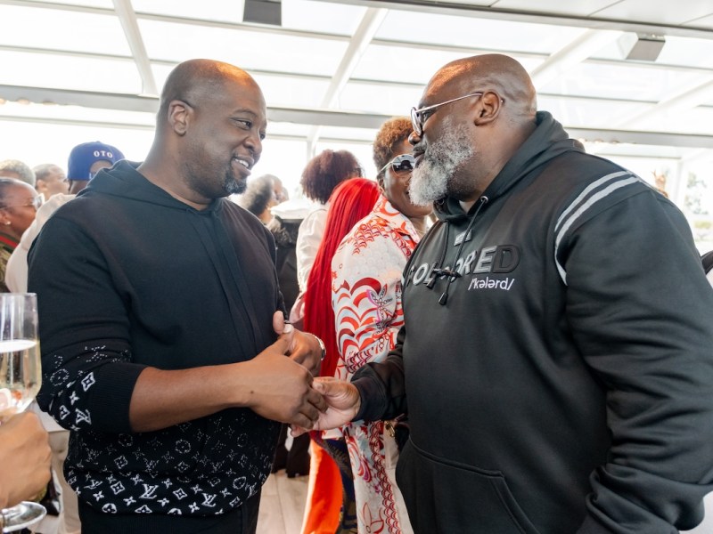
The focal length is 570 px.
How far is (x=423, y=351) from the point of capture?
4.76 ft

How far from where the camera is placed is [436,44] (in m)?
5.48

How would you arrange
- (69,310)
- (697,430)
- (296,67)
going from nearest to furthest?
(697,430) < (69,310) < (296,67)

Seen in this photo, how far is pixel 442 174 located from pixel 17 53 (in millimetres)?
5636

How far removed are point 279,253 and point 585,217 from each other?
10.1 feet

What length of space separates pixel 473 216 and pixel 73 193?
105 inches

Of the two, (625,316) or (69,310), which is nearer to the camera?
(625,316)

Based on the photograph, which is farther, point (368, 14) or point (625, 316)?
point (368, 14)

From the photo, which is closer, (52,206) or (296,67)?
(52,206)

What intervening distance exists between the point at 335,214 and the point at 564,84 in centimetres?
483

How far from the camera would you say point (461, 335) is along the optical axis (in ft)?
4.36

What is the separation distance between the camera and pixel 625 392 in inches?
41.9

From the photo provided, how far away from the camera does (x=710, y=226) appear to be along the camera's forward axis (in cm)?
764

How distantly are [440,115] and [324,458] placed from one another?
189cm

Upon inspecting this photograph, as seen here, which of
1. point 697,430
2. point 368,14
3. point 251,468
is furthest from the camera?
point 368,14

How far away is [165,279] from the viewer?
1416mm

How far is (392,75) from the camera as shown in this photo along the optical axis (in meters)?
6.17

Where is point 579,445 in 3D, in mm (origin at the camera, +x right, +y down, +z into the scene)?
(462, 369, 1176)

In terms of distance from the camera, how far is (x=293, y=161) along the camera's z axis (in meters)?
7.30

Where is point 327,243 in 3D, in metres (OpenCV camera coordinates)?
(-0.13, -0.10, 2.49)

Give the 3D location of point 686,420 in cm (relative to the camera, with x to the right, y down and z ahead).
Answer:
(58, 27, 100)

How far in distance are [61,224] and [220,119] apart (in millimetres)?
503

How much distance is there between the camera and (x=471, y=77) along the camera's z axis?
1504 millimetres
